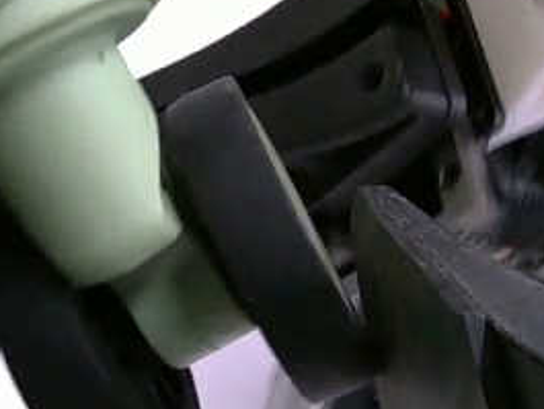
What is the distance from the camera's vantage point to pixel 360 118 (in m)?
0.18

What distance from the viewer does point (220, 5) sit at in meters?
0.46

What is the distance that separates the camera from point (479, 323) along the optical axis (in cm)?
8.6

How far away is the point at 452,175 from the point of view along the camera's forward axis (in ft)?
0.63

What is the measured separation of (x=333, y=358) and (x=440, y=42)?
0.274 ft

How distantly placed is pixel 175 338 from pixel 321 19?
3.58 inches

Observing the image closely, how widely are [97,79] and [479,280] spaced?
5.8 centimetres

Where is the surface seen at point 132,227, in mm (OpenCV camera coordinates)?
(-21, 3, 120)

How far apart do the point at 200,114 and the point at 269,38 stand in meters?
0.08

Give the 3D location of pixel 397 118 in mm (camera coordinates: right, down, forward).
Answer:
(27, -19, 175)

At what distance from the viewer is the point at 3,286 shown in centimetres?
12.6

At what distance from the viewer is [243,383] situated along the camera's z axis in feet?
1.28

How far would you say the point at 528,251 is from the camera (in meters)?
0.24

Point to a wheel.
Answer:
(251, 266)

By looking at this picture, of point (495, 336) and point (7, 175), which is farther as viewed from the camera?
point (7, 175)

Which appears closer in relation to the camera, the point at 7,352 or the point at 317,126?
the point at 7,352

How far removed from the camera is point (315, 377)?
131 mm

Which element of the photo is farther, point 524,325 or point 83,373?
point 83,373
